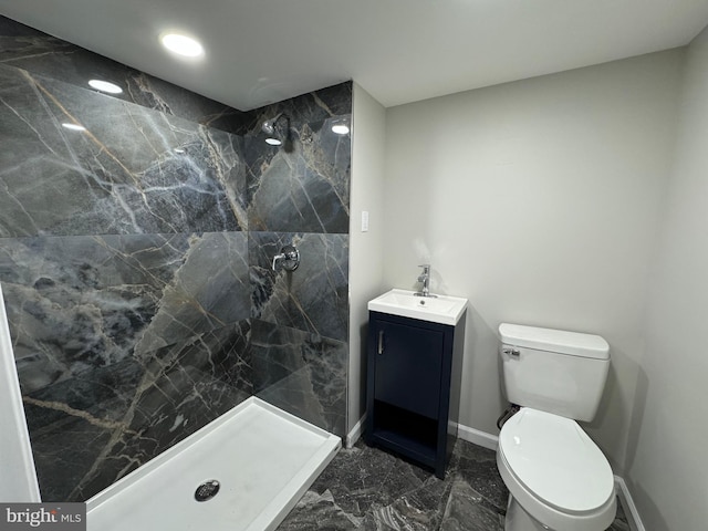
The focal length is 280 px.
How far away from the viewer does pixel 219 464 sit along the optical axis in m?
1.74

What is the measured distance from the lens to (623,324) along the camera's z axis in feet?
4.79

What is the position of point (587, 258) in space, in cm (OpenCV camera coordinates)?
(124, -4, 150)

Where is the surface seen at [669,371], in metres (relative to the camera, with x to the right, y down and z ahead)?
(1.33, 0.45, 1.19)

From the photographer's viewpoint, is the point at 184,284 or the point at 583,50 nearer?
the point at 583,50

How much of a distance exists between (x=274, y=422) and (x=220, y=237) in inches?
55.6

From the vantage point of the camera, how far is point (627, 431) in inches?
59.4

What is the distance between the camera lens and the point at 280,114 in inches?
72.8

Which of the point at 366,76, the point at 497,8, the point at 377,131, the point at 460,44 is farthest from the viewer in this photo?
the point at 377,131

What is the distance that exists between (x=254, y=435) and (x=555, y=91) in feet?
9.18

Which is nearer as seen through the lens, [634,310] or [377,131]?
[634,310]

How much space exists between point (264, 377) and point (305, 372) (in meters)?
0.46

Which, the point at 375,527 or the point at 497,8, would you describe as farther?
the point at 375,527

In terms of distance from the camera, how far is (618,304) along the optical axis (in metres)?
1.46

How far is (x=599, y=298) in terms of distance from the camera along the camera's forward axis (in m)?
1.49

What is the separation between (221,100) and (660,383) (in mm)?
2825

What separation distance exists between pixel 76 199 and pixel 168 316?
0.74 m

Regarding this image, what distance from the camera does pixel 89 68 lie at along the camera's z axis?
1330 mm

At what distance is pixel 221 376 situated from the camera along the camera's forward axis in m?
2.03

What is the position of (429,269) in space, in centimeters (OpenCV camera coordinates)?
(52, 3, 192)

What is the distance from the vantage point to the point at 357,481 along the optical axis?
1606mm

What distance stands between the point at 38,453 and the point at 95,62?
1813 millimetres

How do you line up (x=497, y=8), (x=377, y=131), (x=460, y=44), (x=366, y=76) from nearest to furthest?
(x=497, y=8)
(x=460, y=44)
(x=366, y=76)
(x=377, y=131)
